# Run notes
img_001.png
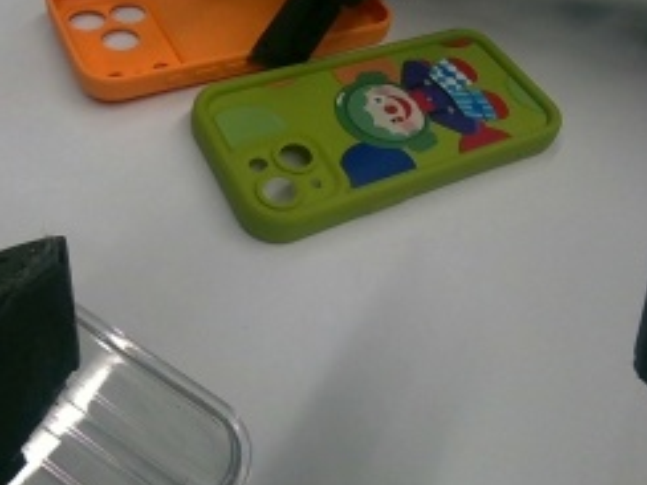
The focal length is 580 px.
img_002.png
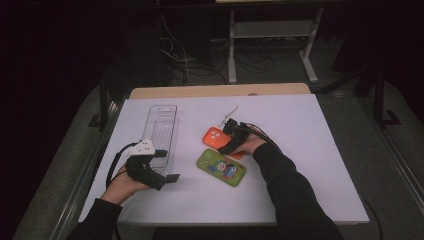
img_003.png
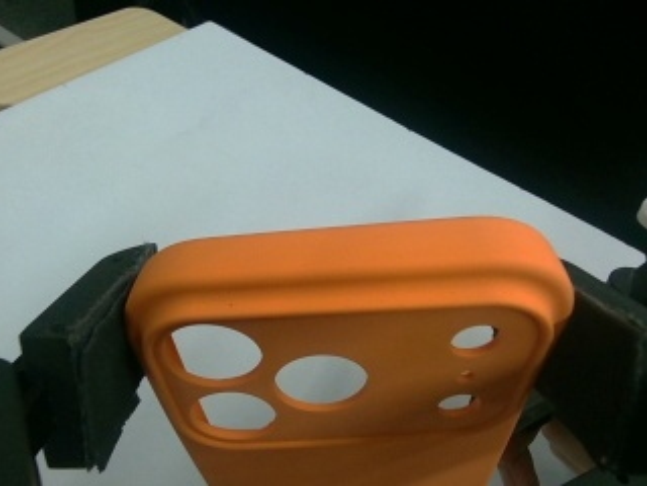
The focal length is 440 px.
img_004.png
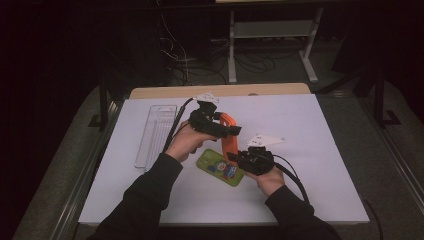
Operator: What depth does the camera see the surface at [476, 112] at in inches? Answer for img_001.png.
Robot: 9.6 inches
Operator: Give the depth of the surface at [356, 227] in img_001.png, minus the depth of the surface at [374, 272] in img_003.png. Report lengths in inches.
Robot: 5.9 inches
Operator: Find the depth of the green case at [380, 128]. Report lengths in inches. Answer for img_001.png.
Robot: 9.1 inches
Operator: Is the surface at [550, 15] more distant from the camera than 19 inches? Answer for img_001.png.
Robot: nope
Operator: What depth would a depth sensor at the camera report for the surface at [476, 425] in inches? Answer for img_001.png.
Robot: 7.0 inches
